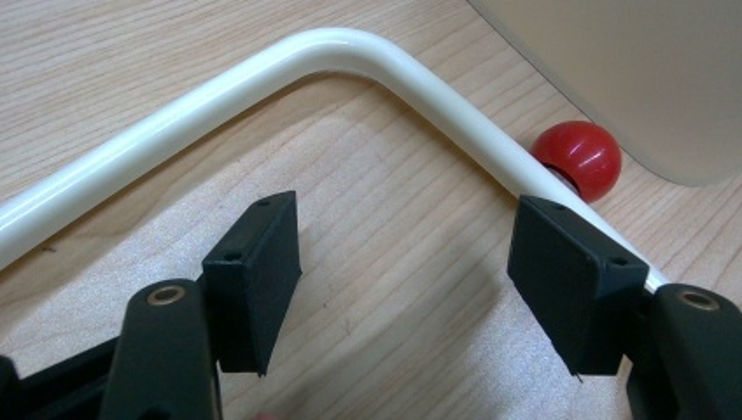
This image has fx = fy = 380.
If this camera image were flipped horizontally twice, which side of the red ball would the white tube be on: right or left? Answer: left
The arm nudges the red ball directly toward the white tube. In which image direction does the red ball move, left or right? Answer: left
